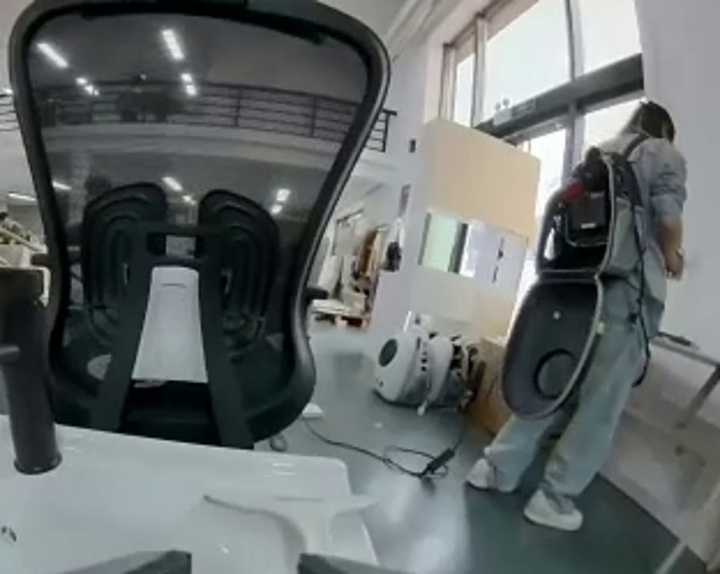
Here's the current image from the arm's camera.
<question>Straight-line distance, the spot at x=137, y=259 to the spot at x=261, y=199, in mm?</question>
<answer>Close to 200 millimeters.</answer>
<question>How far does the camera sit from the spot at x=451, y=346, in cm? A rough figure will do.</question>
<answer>Depth: 222 centimeters.</answer>
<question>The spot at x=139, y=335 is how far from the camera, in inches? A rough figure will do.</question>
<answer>15 inches.</answer>
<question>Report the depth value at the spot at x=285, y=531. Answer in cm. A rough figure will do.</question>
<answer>It's 22 centimeters away.</answer>
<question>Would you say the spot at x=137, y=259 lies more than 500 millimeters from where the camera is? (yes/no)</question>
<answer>No</answer>
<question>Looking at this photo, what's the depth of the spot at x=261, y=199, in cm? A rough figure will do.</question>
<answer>Its depth is about 50 centimeters.</answer>
